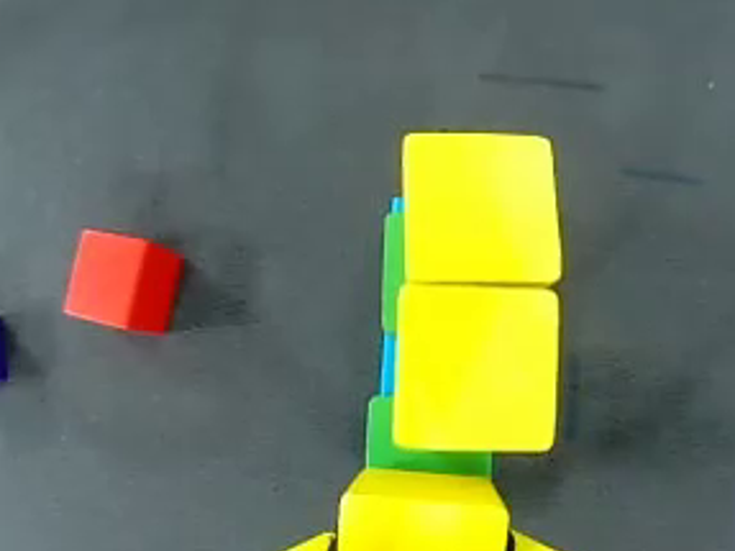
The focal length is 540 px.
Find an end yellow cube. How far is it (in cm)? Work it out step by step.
Pixel: (480, 347)
Endpoints: (473, 449), (479, 287)
Size in the image = sqrt((479 - 473)^2 + (449 - 287)^2) = 162 px
True size: about 3.0 cm
Depth = focal length * true size / size in the image = 540 * 3.0 / 162 = 10.0 cm
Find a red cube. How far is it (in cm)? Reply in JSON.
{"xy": [126, 278], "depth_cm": 15.5}
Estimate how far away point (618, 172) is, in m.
0.192
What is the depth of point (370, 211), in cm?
18.9
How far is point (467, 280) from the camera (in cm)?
10.0
